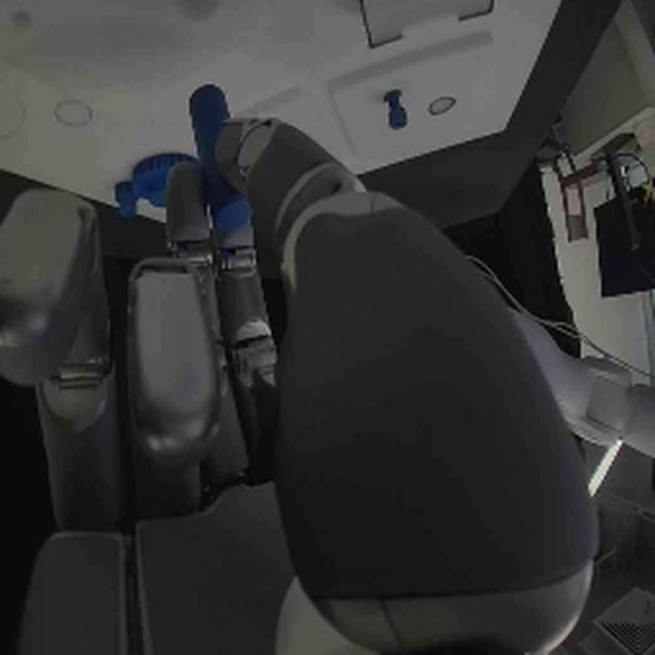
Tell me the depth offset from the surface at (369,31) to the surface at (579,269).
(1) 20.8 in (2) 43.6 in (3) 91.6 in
(3)
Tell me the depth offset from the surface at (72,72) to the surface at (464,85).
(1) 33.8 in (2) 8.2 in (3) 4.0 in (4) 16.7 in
(3)
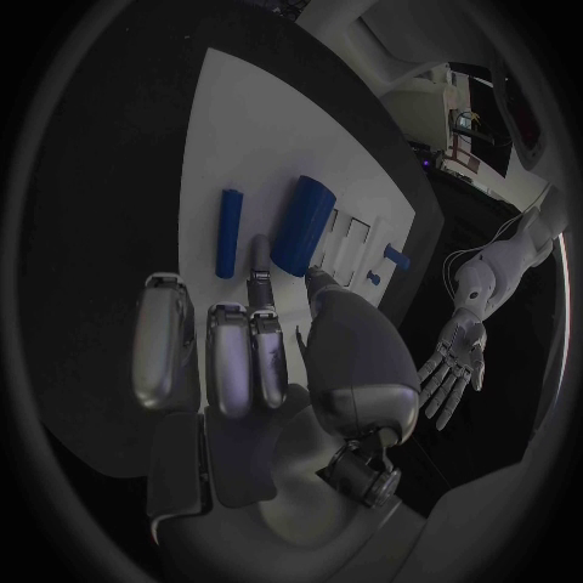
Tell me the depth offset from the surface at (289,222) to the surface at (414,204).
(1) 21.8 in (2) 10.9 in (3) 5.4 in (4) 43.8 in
(3)
